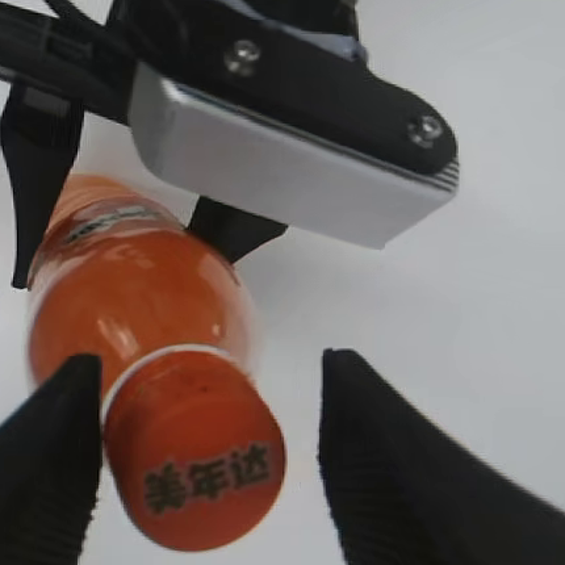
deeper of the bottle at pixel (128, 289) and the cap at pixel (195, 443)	the bottle
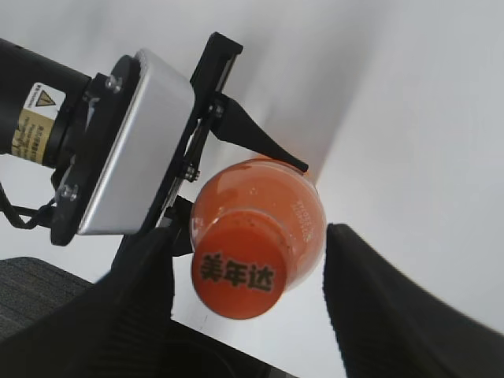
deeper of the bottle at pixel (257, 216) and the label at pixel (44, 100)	the label
